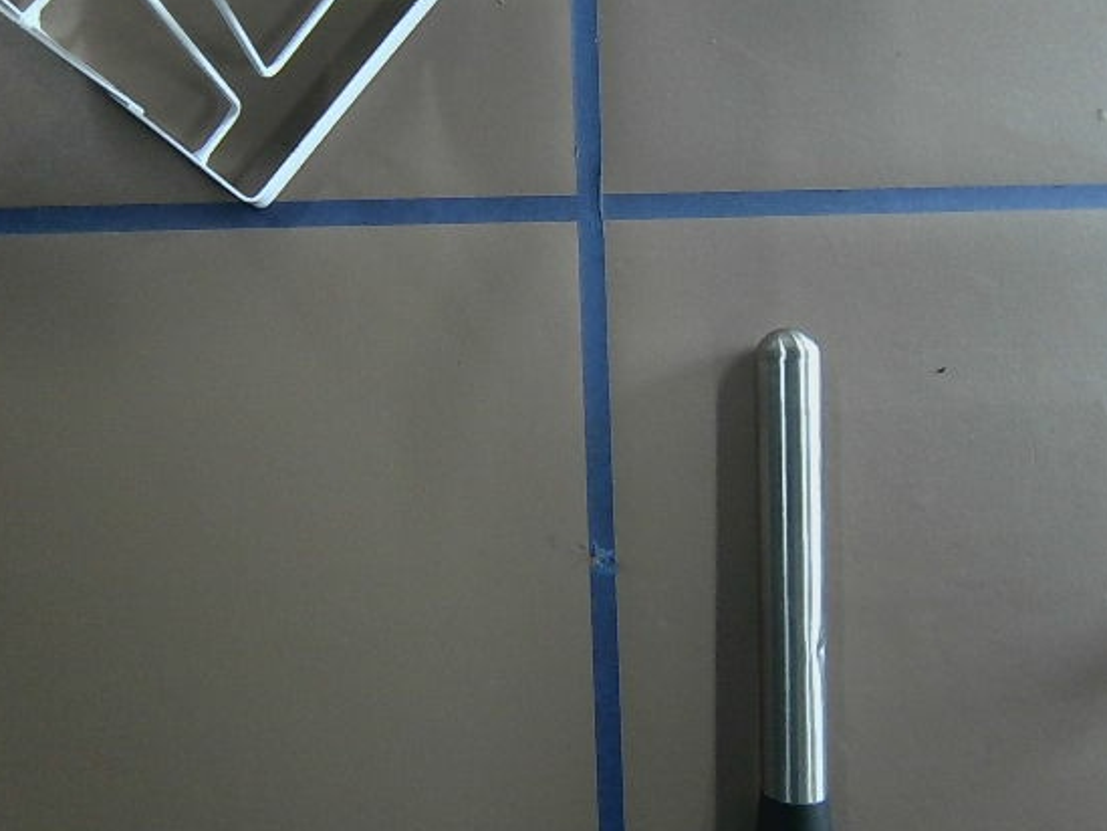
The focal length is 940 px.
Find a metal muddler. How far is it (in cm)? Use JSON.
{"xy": [793, 821], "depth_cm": 34.4}
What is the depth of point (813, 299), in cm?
36.2
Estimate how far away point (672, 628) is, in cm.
35.8
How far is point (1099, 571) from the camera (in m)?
0.371
